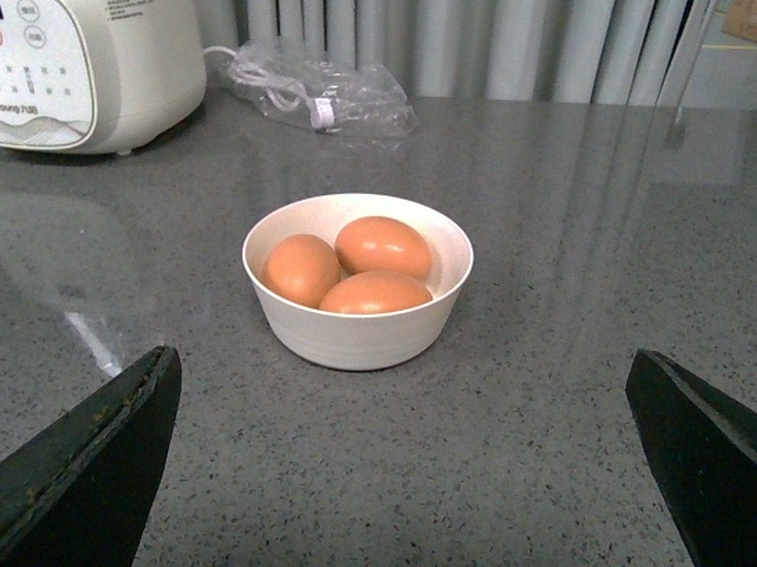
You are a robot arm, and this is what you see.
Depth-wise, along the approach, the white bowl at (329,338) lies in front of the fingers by 0.121 m.
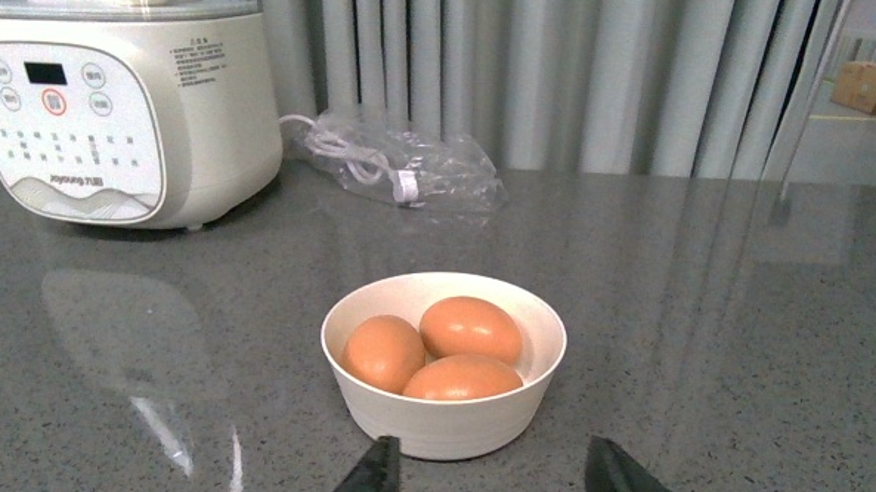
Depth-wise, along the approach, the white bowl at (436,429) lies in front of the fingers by 0.118 m.
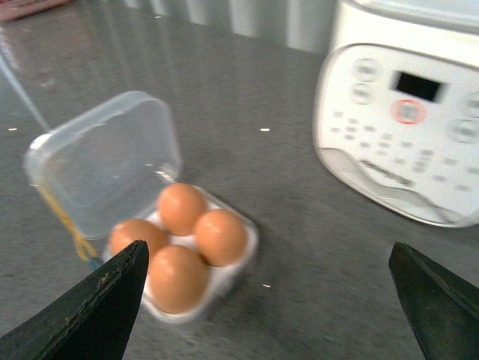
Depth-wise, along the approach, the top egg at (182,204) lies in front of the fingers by 0.128 m.
